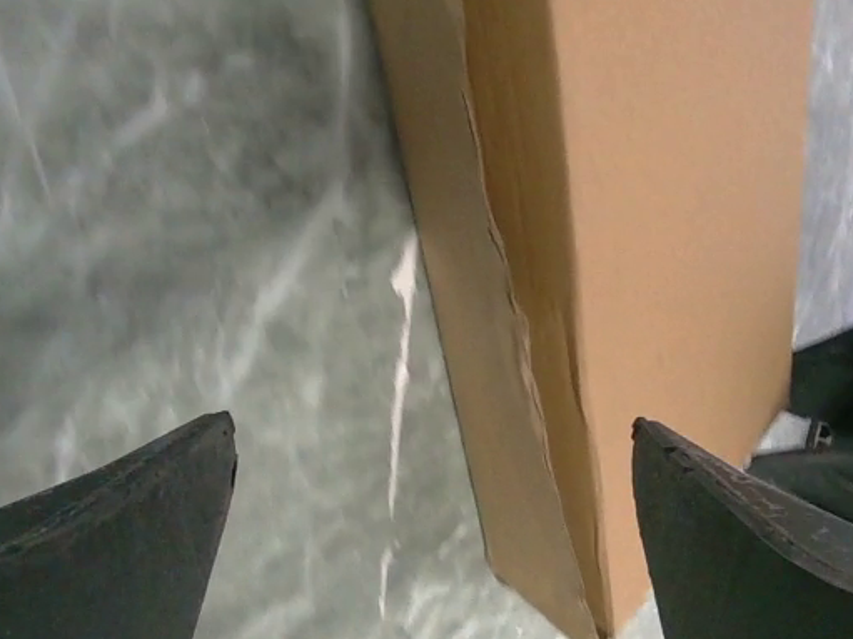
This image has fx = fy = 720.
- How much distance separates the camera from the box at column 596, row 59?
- 18.4 cm.
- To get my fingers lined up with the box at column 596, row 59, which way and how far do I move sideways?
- 4.0 cm to the right.
